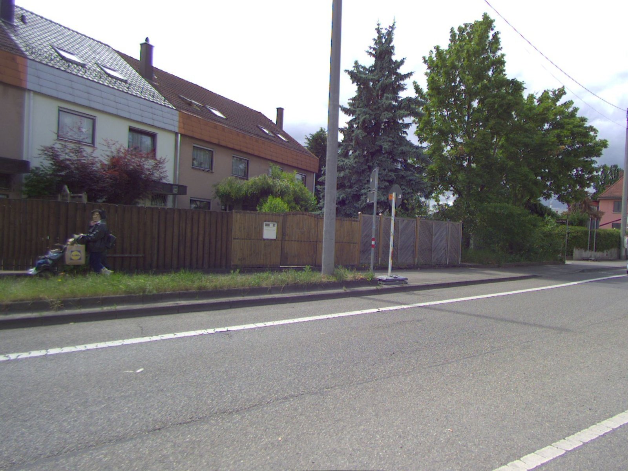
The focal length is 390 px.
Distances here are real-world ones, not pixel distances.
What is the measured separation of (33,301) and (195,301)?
248 centimetres

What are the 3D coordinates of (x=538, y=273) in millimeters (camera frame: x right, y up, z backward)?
(9520, -1546, -15731)

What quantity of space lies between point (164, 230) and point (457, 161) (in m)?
13.8

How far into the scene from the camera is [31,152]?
14882 millimetres

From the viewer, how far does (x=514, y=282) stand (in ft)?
40.9

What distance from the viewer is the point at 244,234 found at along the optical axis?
11925mm

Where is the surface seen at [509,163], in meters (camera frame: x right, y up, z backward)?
(9.17, 3.23, -17.55)

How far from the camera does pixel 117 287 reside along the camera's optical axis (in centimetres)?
738

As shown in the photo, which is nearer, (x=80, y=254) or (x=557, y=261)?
(x=80, y=254)

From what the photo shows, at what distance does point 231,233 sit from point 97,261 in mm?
3684

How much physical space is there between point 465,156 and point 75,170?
637 inches

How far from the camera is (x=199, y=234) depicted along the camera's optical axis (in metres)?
11.3

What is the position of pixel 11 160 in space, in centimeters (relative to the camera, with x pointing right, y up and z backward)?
(-977, 234, -1329)

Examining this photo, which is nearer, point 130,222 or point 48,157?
point 130,222

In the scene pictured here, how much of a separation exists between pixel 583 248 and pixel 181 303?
30.7 meters

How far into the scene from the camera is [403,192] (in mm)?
16130

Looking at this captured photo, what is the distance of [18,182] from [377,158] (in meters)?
13.4

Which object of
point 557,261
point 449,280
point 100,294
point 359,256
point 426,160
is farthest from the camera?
point 557,261

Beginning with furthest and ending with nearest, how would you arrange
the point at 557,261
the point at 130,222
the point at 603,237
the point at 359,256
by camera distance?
the point at 603,237 > the point at 557,261 > the point at 359,256 > the point at 130,222

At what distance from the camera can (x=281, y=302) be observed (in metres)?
8.39

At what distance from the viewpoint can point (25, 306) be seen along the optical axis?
6584mm

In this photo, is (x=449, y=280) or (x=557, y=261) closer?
(x=449, y=280)

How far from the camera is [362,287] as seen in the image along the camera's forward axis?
32.3 feet
